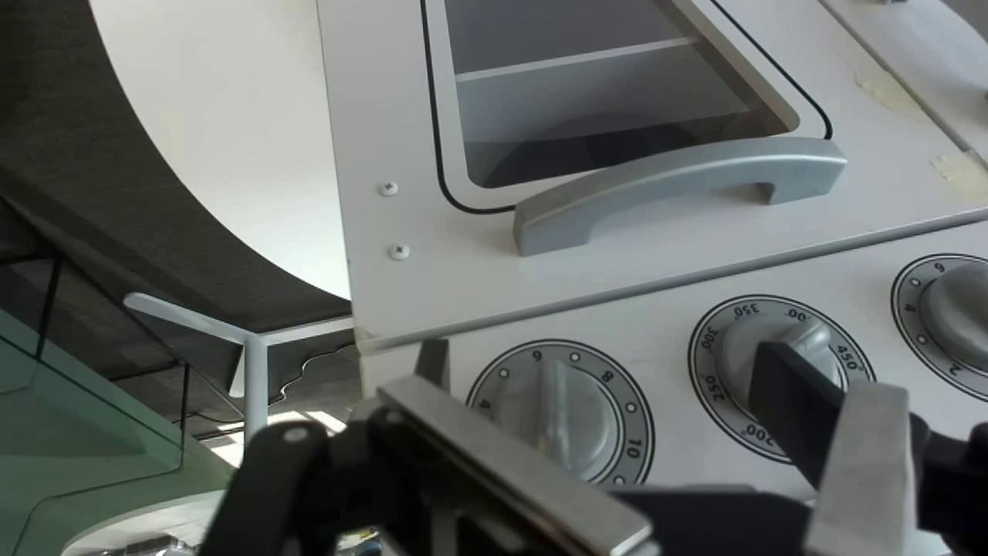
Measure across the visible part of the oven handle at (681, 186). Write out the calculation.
Actual size: about 12.4 cm
Opposite edges: (514, 221), (842, 153)
Apparent size = sqrt((842 - 514)^2 + (221 - 153)^2) = 335 px
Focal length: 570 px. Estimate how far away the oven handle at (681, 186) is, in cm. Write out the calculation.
Depth = focal length * actual size / apparent size = 570 * 12.4 / 335 = 21.1 cm
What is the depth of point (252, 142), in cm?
54.1
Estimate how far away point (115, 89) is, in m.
1.26
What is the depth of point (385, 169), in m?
0.24
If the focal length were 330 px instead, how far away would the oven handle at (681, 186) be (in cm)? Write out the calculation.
Depth = focal length * actual size / apparent size = 330 * 12.4 / 335 = 12.2 cm
